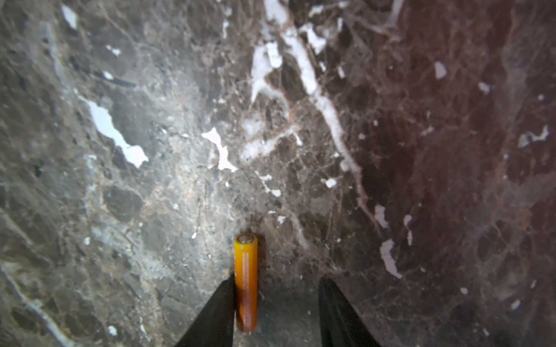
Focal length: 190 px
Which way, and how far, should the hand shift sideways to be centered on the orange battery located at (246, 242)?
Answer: Left: 1.2 cm
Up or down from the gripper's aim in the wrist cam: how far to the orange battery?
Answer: Up: 2.7 cm
